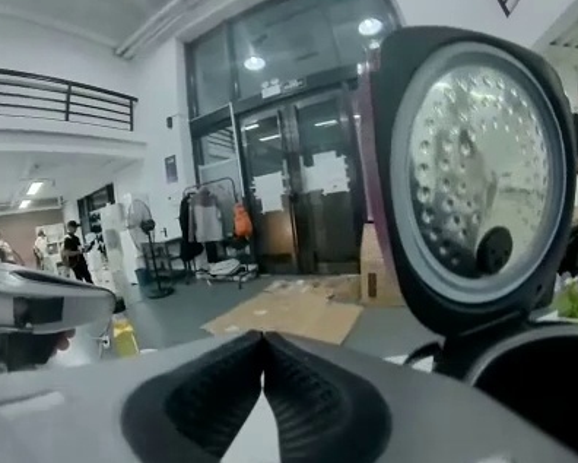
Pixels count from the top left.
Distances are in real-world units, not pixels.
spatial distance the spot at pixel (159, 196) to the spot at pixel (409, 338): 394 centimetres
the spot at pixel (228, 203) camera depth: 314 centimetres
Euclidean the spot at pixel (228, 203)–the spot at pixel (114, 285): 284 centimetres
nearer item, the spot at pixel (456, 294) vs the spot at pixel (108, 157): the spot at pixel (456, 294)
